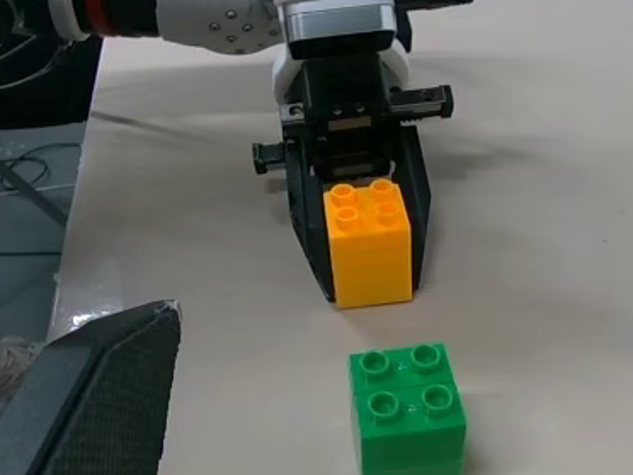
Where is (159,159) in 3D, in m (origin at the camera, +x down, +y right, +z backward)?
(-0.041, -0.082, -0.364)

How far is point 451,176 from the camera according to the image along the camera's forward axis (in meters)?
0.336

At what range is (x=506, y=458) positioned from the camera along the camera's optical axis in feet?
0.697

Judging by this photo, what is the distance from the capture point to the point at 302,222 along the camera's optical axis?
0.280 m

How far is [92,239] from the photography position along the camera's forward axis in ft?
1.032

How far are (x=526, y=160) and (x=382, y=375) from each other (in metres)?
0.188

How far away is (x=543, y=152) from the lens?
0.348 meters

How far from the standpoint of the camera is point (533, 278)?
0.275 metres

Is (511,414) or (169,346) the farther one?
(511,414)

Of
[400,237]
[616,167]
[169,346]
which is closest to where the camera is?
[169,346]

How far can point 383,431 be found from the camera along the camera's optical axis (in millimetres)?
185

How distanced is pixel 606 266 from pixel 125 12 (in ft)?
0.826

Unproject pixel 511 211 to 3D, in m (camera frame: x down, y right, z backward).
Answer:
(-0.012, 0.091, -0.311)

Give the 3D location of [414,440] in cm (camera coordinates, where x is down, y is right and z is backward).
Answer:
(5.6, 2.8, -18.6)

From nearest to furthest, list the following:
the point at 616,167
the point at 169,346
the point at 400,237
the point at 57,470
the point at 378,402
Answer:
1. the point at 57,470
2. the point at 169,346
3. the point at 378,402
4. the point at 400,237
5. the point at 616,167

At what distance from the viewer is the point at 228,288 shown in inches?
11.15

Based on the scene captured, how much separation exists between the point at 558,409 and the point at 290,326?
103 mm

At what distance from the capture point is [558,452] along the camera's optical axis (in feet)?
0.698

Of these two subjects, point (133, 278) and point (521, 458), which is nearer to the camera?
point (521, 458)

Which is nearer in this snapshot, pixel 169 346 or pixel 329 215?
pixel 169 346

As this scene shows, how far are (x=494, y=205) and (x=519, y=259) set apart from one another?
0.039 metres

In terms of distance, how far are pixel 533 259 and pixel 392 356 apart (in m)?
0.110

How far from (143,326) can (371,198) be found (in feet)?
0.605
